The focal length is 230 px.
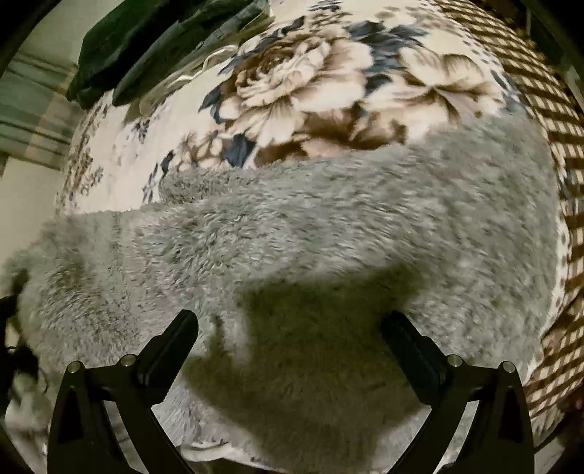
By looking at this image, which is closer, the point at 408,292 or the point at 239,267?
the point at 408,292

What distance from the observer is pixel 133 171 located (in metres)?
0.247

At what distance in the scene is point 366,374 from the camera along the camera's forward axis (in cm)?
11.3

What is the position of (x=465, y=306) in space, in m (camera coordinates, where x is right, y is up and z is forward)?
(0.102, -0.034, 0.096)

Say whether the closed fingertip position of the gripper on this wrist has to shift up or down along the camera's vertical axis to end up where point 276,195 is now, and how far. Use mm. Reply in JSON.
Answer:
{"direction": "up", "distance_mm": 71}

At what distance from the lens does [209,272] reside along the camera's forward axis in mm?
160

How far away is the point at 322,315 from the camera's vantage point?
129 millimetres

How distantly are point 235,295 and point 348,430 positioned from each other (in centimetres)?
12.6

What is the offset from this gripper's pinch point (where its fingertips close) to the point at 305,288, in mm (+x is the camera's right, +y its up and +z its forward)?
(10, 11, 7)

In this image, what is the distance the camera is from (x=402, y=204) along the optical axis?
0.394 feet

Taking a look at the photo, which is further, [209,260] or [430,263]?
[209,260]

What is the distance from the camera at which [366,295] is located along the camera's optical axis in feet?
0.402

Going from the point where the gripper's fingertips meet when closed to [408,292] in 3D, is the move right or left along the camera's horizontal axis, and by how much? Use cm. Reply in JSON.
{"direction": "right", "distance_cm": 6.8}

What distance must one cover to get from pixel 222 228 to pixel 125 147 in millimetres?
311

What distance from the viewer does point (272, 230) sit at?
0.145 metres

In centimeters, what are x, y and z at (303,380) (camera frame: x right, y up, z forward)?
(1.0, -8.6, 12.5)

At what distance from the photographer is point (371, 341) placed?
11.7 centimetres

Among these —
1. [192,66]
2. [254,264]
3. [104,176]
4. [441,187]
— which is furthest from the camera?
[104,176]

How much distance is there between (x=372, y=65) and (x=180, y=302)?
274 mm

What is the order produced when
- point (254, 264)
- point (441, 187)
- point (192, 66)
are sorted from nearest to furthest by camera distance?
point (441, 187) → point (254, 264) → point (192, 66)

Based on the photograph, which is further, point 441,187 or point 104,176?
point 104,176

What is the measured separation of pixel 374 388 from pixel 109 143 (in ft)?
1.971

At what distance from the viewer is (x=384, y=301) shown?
0.118m

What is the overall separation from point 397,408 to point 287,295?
10.7 cm

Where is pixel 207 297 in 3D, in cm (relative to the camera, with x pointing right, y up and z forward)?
(-6.2, -3.8, 15.9)

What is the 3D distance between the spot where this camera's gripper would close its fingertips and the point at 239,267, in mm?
48

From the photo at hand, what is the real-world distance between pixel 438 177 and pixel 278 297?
0.130 meters
